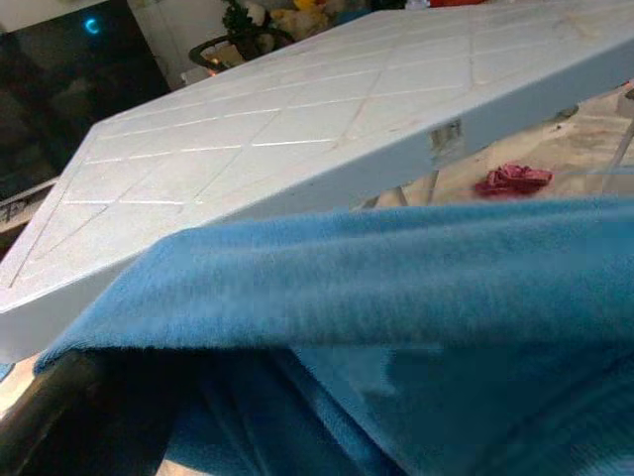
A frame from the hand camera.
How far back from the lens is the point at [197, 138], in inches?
20.1 in from the camera.
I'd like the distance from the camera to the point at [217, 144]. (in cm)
The depth is 46.2 cm.
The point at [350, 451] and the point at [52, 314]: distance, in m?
About 0.288 m, straight-line.
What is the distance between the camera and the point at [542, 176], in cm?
Maybe 129.1 cm.
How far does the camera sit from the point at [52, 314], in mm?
It's about 294 mm away.
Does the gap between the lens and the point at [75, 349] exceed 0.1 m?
no
